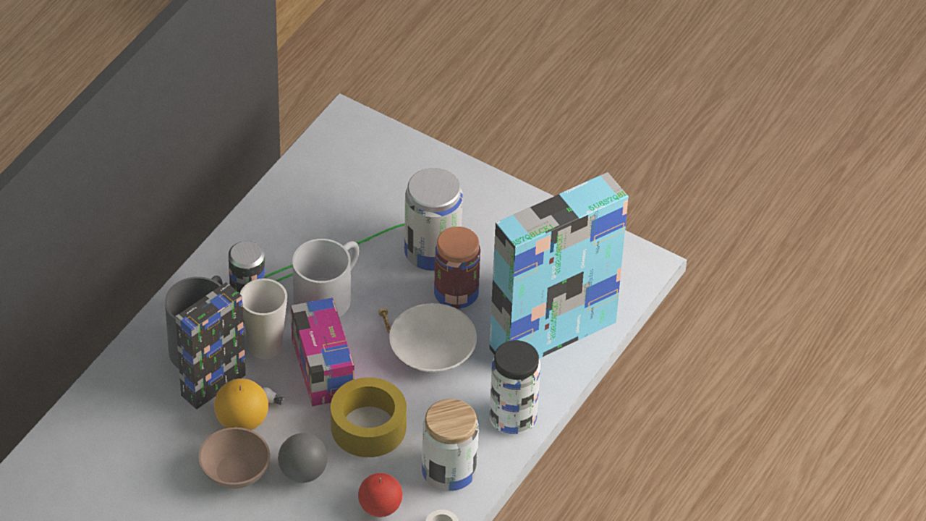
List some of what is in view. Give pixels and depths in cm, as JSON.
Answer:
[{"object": "jar", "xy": [430, 213], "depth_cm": 471.2}, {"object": "ball", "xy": [302, 457], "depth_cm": 449.6}]

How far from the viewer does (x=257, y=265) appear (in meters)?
4.642

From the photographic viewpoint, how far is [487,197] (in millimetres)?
4912

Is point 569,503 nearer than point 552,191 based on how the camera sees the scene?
Yes

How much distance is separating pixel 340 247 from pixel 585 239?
0.396m

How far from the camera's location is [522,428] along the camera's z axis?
15.082 feet

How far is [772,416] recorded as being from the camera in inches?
220.53

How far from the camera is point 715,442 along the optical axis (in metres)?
5.561

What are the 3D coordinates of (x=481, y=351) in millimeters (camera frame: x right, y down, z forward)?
(27, 135, 4713)

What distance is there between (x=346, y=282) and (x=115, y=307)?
45.8 centimetres

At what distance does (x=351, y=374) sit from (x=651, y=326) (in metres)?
1.232

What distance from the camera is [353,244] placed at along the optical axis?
4.744 meters

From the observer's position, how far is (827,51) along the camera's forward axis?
6193 mm

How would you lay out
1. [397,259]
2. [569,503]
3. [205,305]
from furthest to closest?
1. [569,503]
2. [397,259]
3. [205,305]

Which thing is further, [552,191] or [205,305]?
[552,191]

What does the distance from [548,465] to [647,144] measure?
0.789 metres

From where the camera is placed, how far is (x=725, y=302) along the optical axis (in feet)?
18.928

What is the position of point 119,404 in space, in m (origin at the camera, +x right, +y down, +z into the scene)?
(-0.500, 0.209, 4.632)
